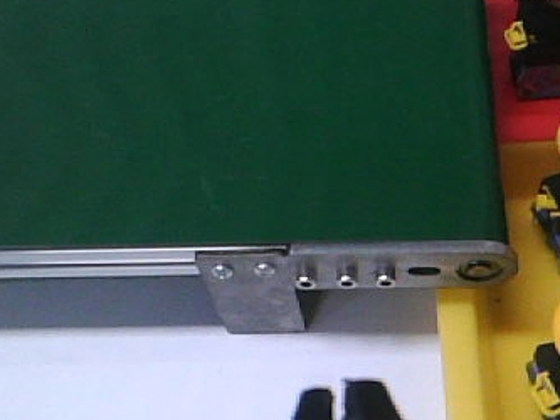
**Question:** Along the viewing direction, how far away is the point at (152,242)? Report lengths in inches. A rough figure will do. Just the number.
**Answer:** 12

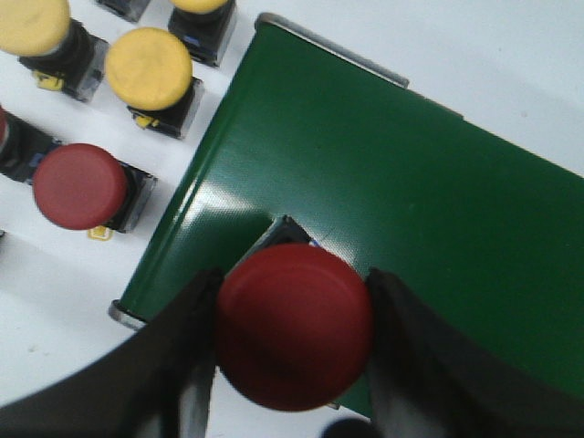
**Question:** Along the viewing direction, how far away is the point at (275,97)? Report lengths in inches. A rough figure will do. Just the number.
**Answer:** 9

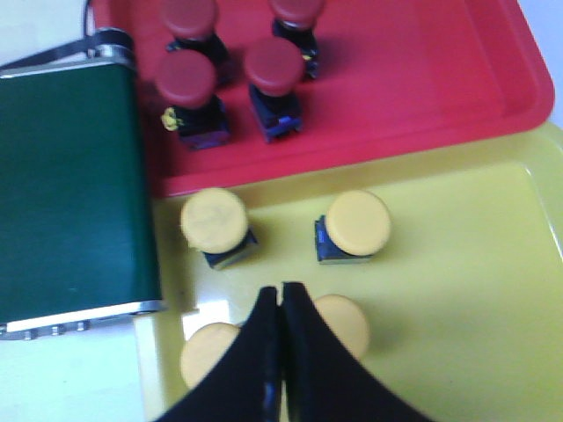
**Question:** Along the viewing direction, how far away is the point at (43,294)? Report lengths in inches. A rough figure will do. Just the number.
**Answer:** 9

